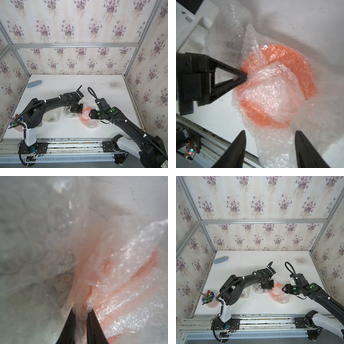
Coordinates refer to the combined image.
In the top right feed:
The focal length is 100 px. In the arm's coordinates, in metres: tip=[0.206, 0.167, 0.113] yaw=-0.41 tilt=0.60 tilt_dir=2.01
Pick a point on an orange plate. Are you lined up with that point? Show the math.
Orange plate: at (291, 60)
Spot straight below the gripper: (294, 105)
Gap right in the image ≈ -0.002 m
Gap up in the image ≈ 0.079 m
Image right, in the arm's axes = (cos(yaw), sin(yaw)) = (cos(-0.41), sin(-0.41)) = (0.917, -0.399)
Image up, in the arm's axes = (-sin(yaw), cos(yaw)) = (0.399, 0.917)
Move = gap right × image right + gap up × image up = -0.002 × (0.917, -0.399) + 0.079 × (0.399, 0.917) = (0.030, 0.073) m
Goal = tip + move = (0.206, 0.167) + (0.030, 0.073) = (0.236, 0.240) m
Length of the move = √(0.030² + 0.073²) = 0.079 m
Lined up (within 0.02 m)? 0.079 ≥ 0.02, so no
